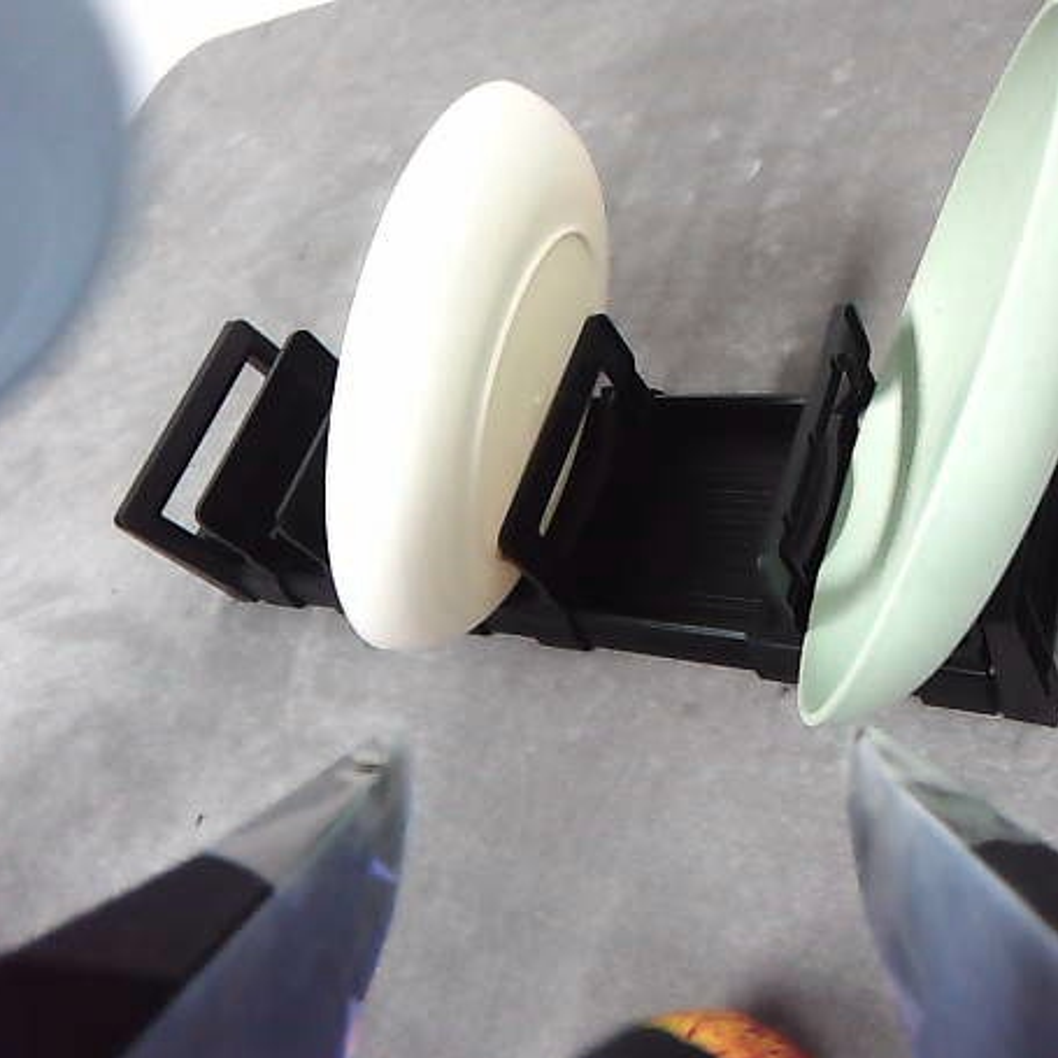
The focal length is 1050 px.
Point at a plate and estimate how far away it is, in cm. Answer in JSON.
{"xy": [487, 261], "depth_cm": 29.7}
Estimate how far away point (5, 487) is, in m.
0.71
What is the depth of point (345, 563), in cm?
30.4
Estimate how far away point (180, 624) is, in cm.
55.4
